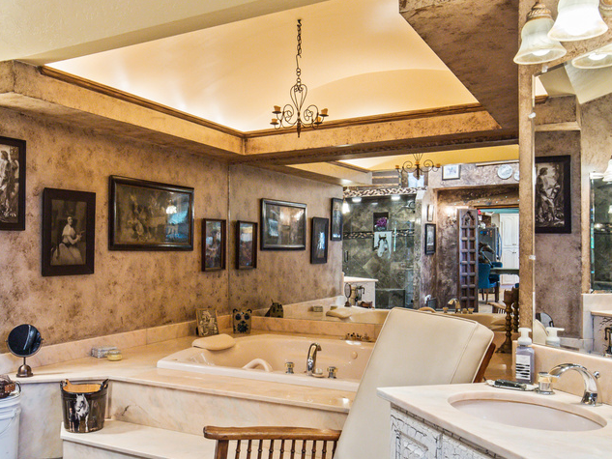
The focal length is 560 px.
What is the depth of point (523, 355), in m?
2.07
